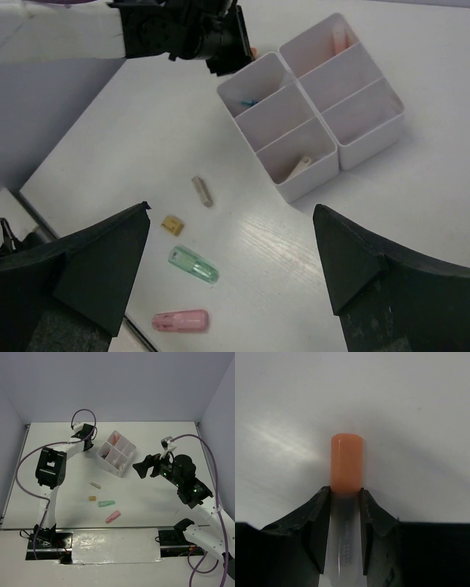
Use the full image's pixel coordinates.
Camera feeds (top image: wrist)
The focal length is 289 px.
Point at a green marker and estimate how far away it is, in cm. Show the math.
Pixel: (193, 265)
Edges: (190, 273), (199, 255)
Span in the image = sqrt((199 - 190)^2 + (273 - 255)^2) = 20 px
Actual span ≈ 2.9 cm
Depth = focal length * actual span / span in the image = 289 * 2.9 / 20 = 41.9 cm
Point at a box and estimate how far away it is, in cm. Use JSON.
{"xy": [368, 143], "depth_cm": 37.2}
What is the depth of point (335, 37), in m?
0.39
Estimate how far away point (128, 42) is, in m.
0.32
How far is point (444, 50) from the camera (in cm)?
44.4
